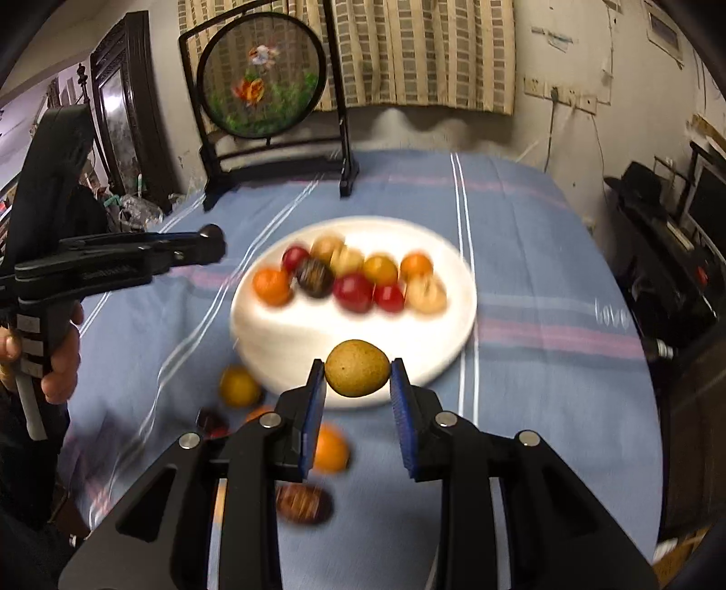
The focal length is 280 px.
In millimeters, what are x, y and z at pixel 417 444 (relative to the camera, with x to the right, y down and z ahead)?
(16, 40, 67)

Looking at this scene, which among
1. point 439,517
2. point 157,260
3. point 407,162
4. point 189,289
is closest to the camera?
point 157,260

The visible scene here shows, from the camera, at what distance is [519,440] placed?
60 mm

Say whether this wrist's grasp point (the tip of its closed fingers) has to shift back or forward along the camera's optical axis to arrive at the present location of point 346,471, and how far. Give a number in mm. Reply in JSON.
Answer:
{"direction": "forward", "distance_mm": 54}

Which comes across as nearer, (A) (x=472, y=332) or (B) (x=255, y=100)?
(A) (x=472, y=332)

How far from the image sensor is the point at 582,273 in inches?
11.15

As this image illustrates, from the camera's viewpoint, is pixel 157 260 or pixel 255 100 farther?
pixel 255 100

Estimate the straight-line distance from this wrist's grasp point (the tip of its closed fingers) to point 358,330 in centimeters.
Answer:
14.8

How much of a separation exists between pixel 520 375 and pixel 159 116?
1.972 m

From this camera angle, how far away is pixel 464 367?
0.767 ft

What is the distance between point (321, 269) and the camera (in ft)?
0.980

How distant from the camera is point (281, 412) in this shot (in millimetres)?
81

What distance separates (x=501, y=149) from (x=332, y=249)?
100.9cm

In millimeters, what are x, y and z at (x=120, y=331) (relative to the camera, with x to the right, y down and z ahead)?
(-372, 54, 312)

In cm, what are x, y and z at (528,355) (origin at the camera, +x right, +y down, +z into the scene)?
(16.0, 5.6, 22.6)

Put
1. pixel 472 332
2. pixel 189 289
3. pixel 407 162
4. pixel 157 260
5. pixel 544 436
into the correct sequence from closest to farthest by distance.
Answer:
1. pixel 157 260
2. pixel 544 436
3. pixel 472 332
4. pixel 189 289
5. pixel 407 162

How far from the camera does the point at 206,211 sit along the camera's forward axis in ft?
1.822

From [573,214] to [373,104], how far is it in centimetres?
87.2

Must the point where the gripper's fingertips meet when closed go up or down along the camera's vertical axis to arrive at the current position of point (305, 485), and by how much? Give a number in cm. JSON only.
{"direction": "down", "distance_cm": 9.9}

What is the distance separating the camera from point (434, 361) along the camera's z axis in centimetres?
22.0

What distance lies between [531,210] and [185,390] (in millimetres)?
550

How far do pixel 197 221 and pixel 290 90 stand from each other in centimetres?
33.8

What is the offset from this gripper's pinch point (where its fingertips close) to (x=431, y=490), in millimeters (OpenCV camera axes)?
(52, 105, 34)

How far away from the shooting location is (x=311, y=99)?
439mm

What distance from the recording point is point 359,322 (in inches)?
11.21

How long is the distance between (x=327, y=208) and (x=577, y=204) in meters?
1.175

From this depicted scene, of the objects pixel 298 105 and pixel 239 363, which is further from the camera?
pixel 298 105
